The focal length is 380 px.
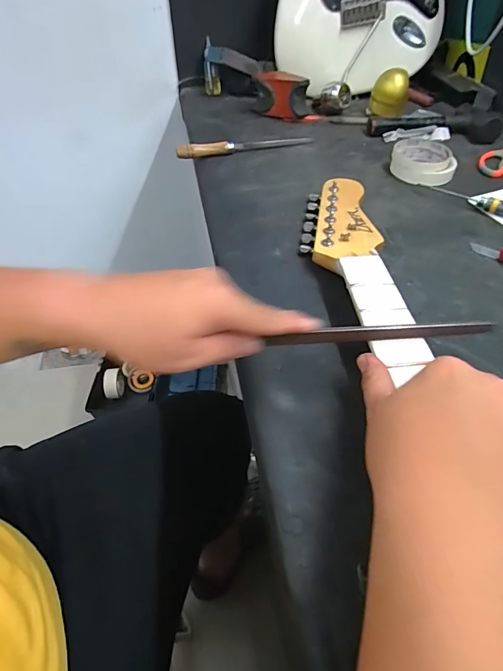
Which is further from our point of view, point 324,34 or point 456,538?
point 324,34

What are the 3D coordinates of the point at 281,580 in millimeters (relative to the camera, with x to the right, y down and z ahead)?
(71, 578, 898)

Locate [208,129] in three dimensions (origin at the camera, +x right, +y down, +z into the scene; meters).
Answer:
(-0.081, -0.390, 0.720)

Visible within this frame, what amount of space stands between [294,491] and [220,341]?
0.392 ft

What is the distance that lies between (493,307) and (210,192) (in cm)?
39.1

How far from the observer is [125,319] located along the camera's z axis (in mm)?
255

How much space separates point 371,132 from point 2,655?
79.2cm

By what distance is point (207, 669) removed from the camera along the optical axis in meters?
0.803

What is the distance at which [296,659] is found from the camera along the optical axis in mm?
791

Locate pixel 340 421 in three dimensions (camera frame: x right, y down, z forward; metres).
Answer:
(0.072, 0.070, 0.310)

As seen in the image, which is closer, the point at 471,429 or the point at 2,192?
the point at 471,429

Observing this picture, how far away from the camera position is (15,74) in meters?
1.047

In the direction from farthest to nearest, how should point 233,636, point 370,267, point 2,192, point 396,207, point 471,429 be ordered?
point 2,192 → point 233,636 → point 396,207 → point 370,267 → point 471,429

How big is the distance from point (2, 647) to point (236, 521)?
2.134 ft

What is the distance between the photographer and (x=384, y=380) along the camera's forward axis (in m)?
0.283

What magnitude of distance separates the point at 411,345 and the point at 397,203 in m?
0.300

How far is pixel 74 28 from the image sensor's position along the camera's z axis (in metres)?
0.874

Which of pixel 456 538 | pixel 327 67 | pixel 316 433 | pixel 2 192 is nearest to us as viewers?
pixel 456 538

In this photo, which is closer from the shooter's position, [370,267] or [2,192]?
[370,267]

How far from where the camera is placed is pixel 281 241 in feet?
1.557

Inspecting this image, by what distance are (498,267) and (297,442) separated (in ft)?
1.069

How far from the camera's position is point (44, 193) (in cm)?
138.4

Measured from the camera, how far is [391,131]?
0.662m
